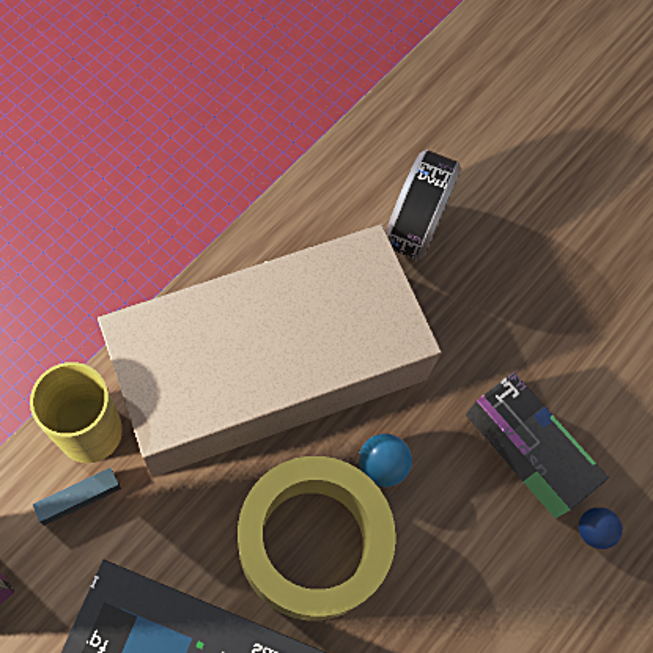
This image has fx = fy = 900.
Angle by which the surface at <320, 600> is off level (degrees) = 0
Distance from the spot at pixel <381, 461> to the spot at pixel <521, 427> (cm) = 10.8
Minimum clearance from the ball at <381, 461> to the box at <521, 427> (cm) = 5.9
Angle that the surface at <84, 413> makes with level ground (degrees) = 0
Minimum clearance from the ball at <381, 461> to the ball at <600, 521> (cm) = 13.0
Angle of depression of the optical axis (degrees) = 68
